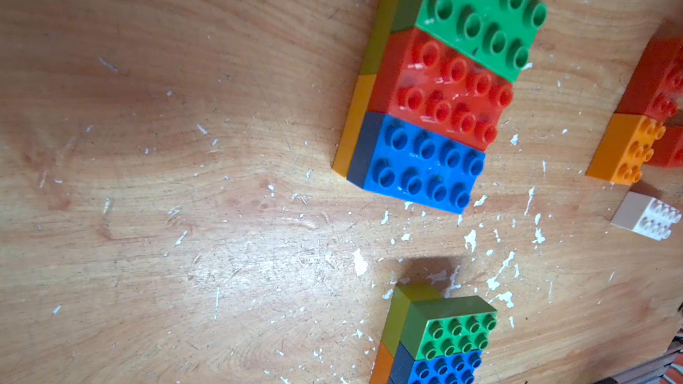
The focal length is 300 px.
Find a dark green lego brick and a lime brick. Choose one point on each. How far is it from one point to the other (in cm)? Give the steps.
Dark green lego brick: pixel (450, 326), depth ≈ 19.7 cm
Lime brick: pixel (409, 295), depth ≈ 21.2 cm
Difference in the image plane ≈ 2.8 cm
Depth difference = 21.2 - 19.7 = 1.5 cm
Total distance = √(difference in the image plane² + depth difference²) = √(2.8² + 1.5²) = 3.2 cm
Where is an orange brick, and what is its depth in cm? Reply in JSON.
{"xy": [623, 150], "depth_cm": 22.9}
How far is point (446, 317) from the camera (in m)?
0.193
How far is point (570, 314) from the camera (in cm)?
33.6
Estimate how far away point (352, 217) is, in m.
0.185
